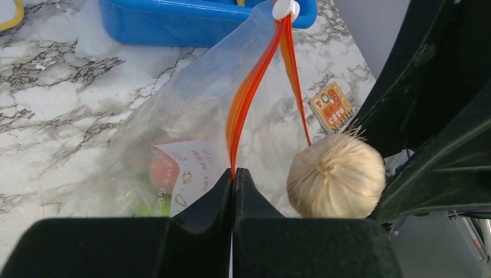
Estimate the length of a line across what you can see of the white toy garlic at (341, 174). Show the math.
Real size: about 4.4 cm
Edges: (289, 174), (384, 174)
Size in pixels = 384 - 289 = 95 px
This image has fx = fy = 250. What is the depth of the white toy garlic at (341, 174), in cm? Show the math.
Distance from the camera = focal length * real size / size in pixels = 250 * 4.4 / 95 = 11.6 cm
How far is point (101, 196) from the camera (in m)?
0.29
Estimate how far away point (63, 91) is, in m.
0.29
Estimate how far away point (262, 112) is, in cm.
43.8
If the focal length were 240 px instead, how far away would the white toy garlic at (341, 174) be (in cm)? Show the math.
Distance from the camera = focal length * real size / size in pixels = 240 * 4.4 / 95 = 11.1 cm
